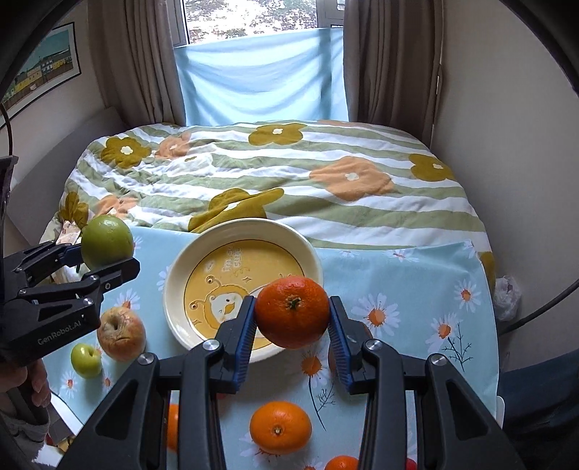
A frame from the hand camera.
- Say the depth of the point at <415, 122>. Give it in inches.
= 41
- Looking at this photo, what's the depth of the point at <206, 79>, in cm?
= 110
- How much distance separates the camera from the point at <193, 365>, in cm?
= 7
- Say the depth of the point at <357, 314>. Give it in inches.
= 10
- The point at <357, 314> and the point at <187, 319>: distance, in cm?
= 21
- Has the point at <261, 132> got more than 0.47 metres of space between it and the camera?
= yes
